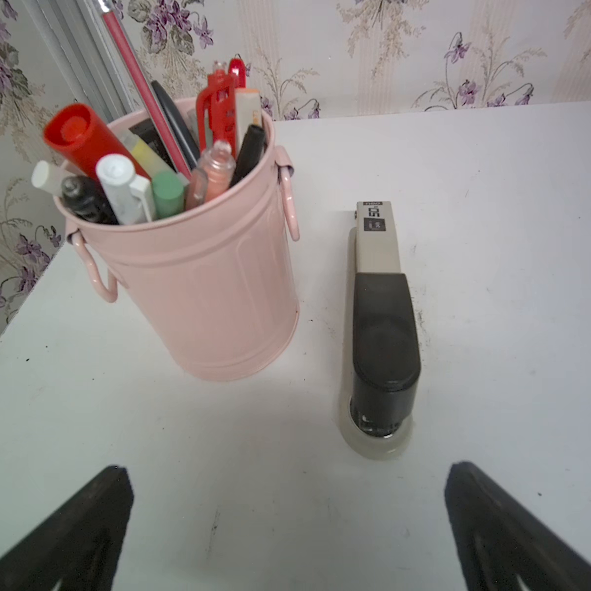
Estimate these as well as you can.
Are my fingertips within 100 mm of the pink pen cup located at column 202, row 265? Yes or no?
yes
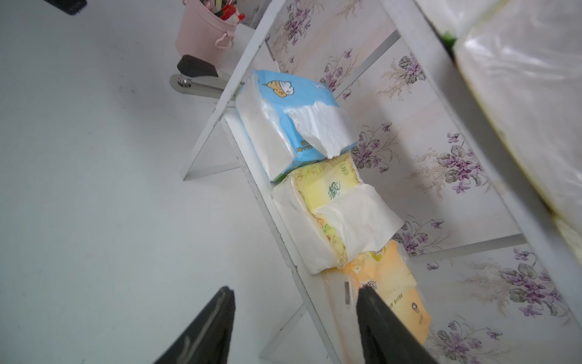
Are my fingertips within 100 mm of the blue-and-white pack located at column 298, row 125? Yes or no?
no
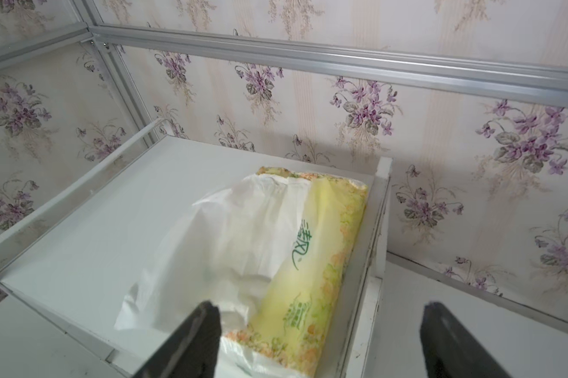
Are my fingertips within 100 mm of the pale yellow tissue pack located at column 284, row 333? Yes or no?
yes
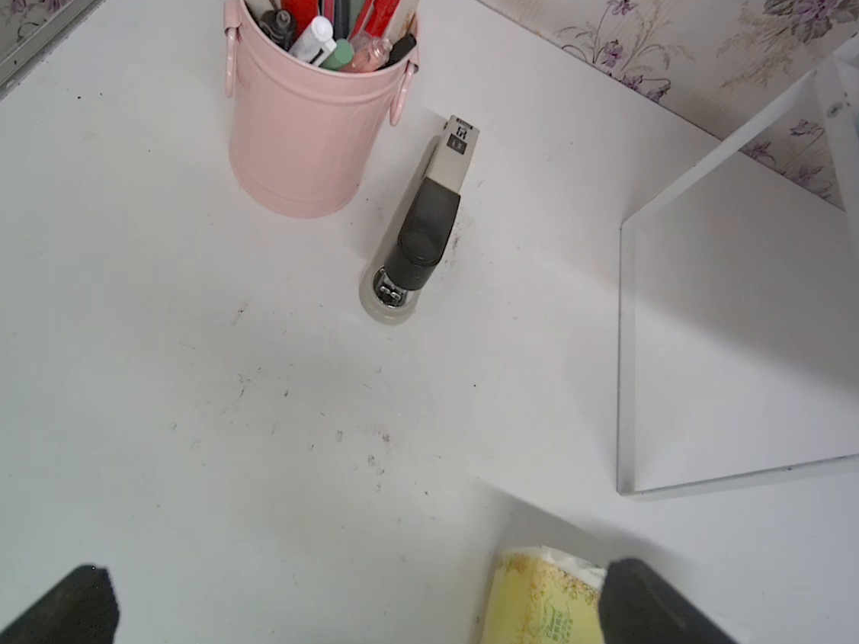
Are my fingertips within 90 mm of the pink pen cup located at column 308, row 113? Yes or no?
no
